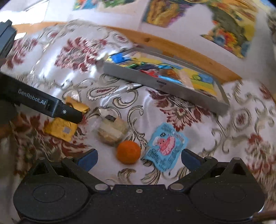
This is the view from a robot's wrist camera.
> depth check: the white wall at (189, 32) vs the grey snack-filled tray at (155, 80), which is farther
the white wall
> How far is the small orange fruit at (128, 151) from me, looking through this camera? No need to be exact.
around 189 mm
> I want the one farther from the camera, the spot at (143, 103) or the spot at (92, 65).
the spot at (92, 65)
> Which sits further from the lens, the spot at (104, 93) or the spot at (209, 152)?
the spot at (104, 93)
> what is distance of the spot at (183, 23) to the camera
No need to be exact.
around 449 mm
